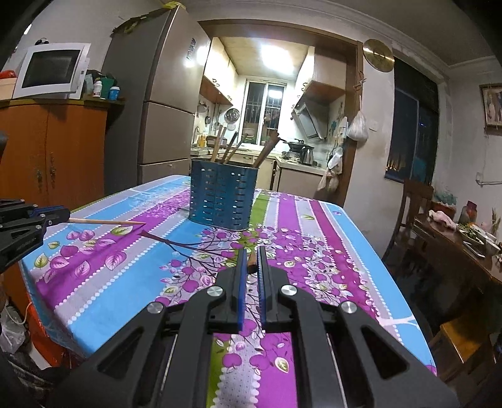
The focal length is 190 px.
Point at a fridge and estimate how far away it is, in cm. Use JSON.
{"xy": [156, 61], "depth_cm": 72.6}
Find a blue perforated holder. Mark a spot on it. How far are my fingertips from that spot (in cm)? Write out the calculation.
Where the fingertips would meet: pixel (253, 260), depth ~ 12.9 cm
Blue perforated holder: pixel (222, 190), depth ~ 39.7 cm
Forward = object depth - fingertip depth = 39.7 - 12.9 = 26.8 cm
Right of the fingertips ~ -6.3 cm
Down from the fingertips ~ -7.2 cm
Straight-line distance = sqrt(forward**2 + right**2 + down**2) = sqrt(26.8**2 + (-6.3)**2 + (-7.2)**2) = 28.5 cm
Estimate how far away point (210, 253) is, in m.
0.324
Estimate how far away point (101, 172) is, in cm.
83.9
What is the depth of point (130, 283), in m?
0.214
